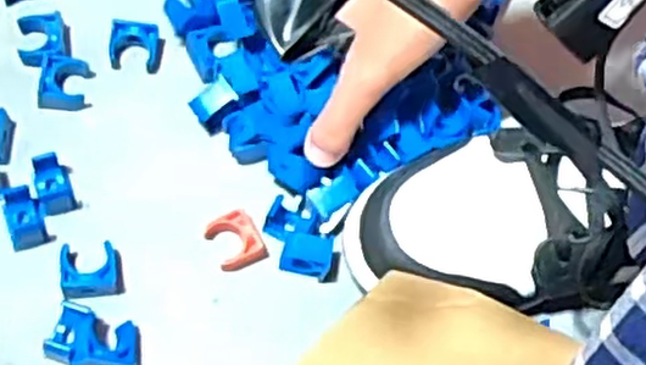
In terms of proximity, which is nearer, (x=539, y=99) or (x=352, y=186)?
(x=539, y=99)

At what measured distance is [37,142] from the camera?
43.6 centimetres

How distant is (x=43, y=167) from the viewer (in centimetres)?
41.3

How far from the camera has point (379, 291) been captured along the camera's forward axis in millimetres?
391

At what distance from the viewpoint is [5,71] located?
446mm

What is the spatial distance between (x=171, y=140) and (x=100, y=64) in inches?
2.28

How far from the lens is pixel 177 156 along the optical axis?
0.448 m

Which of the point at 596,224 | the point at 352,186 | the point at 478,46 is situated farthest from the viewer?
the point at 352,186

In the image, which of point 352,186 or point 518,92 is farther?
point 352,186

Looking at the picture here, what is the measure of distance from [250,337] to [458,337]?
0.112 meters

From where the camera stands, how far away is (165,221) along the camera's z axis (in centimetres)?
43.0

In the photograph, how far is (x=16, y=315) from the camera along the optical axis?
1.296 feet

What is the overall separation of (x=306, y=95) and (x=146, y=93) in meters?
0.087

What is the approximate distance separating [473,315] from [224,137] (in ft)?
0.550

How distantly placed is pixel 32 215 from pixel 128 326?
7.3 cm

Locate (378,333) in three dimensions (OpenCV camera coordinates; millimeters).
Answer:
(24, 67, 370)

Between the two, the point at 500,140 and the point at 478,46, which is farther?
the point at 500,140

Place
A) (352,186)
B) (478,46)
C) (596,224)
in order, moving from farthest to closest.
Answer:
1. (352,186)
2. (596,224)
3. (478,46)

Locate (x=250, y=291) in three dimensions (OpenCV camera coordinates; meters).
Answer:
(-0.037, 0.055, 0.424)

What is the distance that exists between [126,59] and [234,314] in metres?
0.152

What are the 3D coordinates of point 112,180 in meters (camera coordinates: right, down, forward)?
(-0.109, -0.001, 0.437)

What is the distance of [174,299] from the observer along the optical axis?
0.416 metres

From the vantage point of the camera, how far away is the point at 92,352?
0.375m
